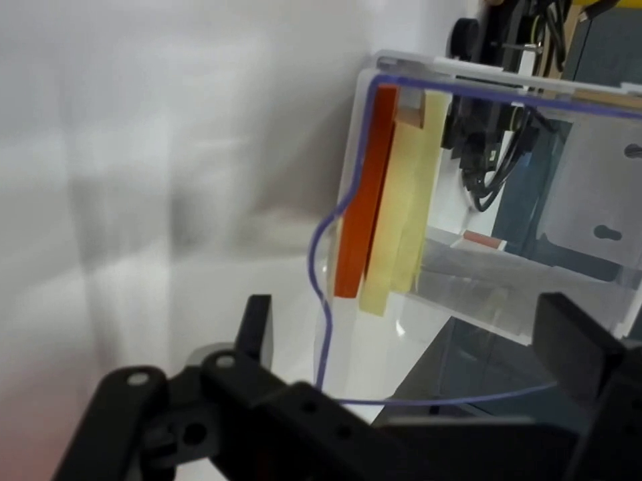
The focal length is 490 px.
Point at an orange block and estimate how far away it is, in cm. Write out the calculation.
Position in the image: (360, 216)
Opposite edges: (344, 297), (387, 85)
Apparent span = √((387 − 344)² + (297 − 85)²) = 216 px
Actual span ≈ 8.2 cm
Depth = focal length × actual span ÷ apparent span = 490 × 8.2 ÷ 216 = 18.6 cm
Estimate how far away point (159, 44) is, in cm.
13.8
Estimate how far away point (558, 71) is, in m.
0.511
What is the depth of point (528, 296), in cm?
25.0
